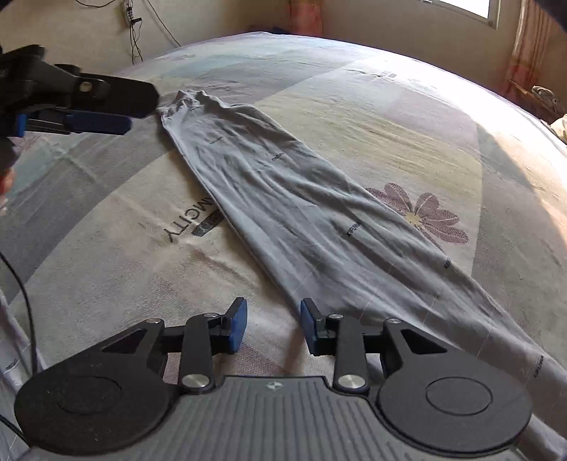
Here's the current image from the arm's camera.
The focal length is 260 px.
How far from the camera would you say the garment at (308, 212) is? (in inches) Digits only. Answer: 8.6
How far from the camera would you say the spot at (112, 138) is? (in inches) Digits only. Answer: 13.2
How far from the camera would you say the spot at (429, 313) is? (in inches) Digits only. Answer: 6.0
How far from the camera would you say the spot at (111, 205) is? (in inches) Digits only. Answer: 9.1
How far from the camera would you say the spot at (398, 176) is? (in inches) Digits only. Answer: 10.0
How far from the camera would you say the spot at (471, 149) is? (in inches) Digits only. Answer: 11.9
